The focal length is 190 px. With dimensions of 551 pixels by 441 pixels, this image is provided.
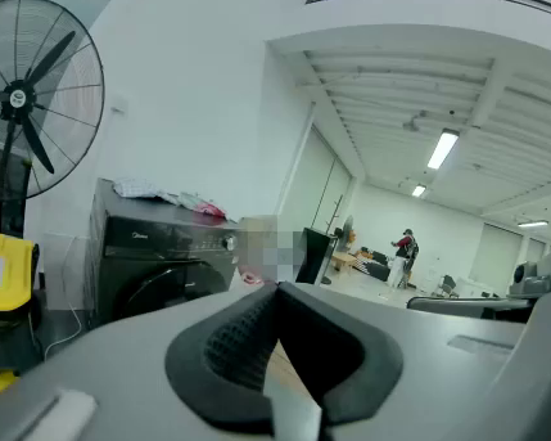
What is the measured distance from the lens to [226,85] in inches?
49.21

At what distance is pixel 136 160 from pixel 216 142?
615mm

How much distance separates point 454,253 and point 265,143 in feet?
18.69

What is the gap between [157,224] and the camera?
21.84 inches

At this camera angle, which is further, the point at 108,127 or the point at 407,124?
the point at 407,124

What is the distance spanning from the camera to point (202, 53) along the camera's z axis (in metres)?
0.99

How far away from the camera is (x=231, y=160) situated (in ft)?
5.22

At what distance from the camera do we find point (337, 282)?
12.752 ft

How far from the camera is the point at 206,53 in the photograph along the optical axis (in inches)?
39.67

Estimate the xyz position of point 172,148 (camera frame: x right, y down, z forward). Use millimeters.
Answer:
(-700, -467, 1159)

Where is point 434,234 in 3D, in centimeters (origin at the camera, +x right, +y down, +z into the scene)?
(432.7, 53.1, 446.4)

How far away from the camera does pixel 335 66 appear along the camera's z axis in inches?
65.52

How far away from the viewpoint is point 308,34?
3.595 ft

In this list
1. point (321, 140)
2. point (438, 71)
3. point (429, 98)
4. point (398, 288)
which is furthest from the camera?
point (398, 288)

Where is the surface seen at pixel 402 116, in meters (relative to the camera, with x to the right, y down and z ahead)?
(1.695, -1.322, 2.037)

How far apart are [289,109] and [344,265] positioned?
12.293 feet

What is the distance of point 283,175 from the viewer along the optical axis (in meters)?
2.29

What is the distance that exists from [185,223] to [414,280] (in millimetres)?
5978

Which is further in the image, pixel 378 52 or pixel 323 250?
pixel 323 250

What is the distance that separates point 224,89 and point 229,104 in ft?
0.43

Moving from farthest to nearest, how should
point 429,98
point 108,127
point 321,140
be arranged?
point 321,140
point 429,98
point 108,127

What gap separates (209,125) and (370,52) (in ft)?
5.30

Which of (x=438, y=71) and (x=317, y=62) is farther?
(x=317, y=62)
